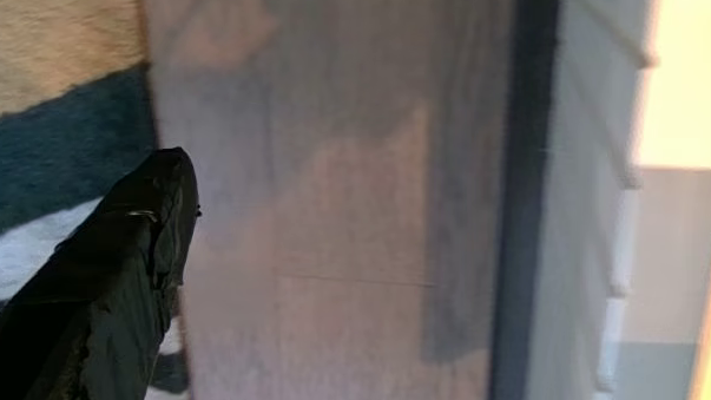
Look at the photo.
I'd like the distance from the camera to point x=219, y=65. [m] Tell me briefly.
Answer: I'd estimate 0.570m.
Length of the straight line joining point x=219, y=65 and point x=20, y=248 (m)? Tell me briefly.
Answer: Around 0.234m, point to point.
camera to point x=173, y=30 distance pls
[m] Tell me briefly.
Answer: 0.566m, roughly.
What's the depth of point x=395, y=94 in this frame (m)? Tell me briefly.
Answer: I'd estimate 0.556m.
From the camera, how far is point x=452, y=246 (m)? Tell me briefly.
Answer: Roughly 0.591m from the viewpoint.
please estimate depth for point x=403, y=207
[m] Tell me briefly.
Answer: Somewhere near 0.586m.
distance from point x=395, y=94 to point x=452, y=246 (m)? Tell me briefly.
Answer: Roughly 0.126m.
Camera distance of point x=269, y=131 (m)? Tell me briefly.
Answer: 0.583m, roughly.
